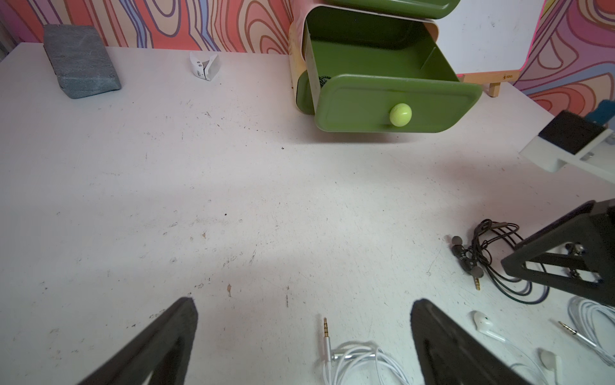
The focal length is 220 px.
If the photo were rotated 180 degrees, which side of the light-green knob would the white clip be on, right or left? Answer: right
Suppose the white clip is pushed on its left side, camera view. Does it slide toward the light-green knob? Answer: yes
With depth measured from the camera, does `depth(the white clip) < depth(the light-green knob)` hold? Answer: no
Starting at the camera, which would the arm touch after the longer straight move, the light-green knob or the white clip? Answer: the white clip
